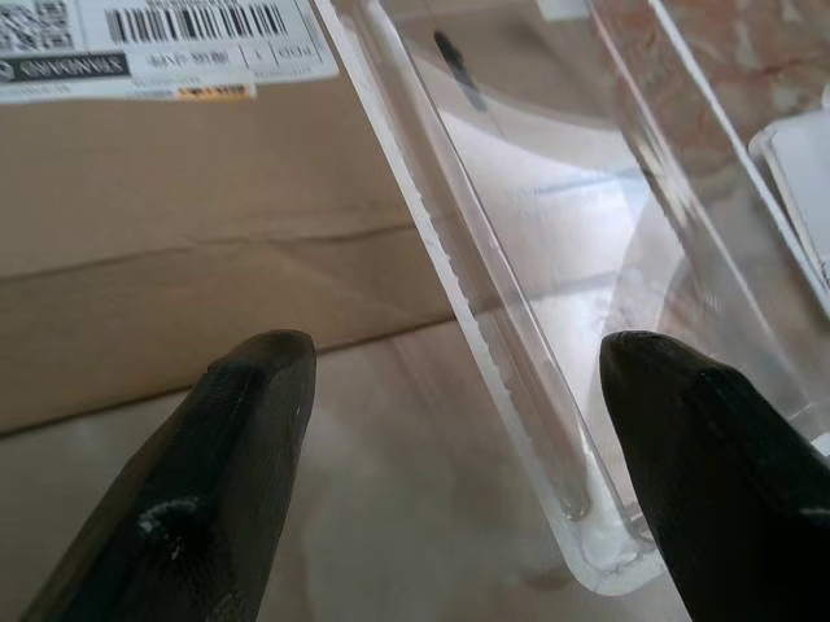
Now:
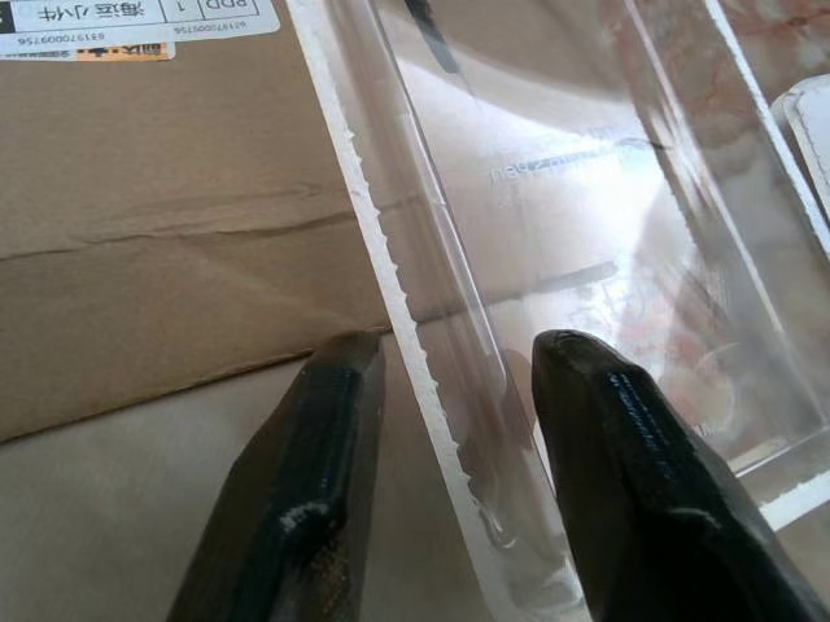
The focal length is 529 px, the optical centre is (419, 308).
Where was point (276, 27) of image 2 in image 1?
[336, 72]
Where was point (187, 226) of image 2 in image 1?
[274, 233]
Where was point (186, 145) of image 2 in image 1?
[270, 168]
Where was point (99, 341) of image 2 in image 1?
[210, 321]
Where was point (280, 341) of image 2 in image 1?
[349, 327]
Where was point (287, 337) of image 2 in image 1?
[354, 324]
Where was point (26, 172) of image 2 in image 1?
[149, 187]
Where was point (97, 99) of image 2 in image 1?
[200, 129]
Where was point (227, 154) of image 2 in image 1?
[303, 176]
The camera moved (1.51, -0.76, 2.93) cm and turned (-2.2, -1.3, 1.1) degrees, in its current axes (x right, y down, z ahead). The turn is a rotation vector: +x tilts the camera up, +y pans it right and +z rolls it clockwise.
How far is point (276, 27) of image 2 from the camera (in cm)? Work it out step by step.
In image 1: (336, 72)
Lens distortion: small
Without the rotation = (336, 72) rotated by (2.2, 1.3, -1.1) degrees = (342, 50)
Parallax in x = 342 - 276 = 66 px
Pixels from centre = 342 - 419 = -77 px
Depth = (focal length * move right - pixels from centre * move ahead) / parallax = (529 * 1.51 - (-77) * 2.93) / 66 = (798.79 - (-225.61)) / 66 = 1024.4 / 66 = 15.5 cm
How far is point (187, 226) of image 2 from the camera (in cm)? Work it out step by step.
In image 1: (274, 233)
Lens distortion: small
Without the rotation = (274, 233) rotated by (2.2, 1.3, -1.1) degrees = (284, 215)
Parallax in x = 284 - 187 = 97 px
Pixels from centre = 284 - 419 = -135 px
Depth = (focal length * move right - pixels from centre * move ahead) / parallax = (529 * 1.51 - (-135) * 2.93) / 97 = (798.79 - (-395.55)) / 97 = 1194.34 / 97 = 12.3 cm
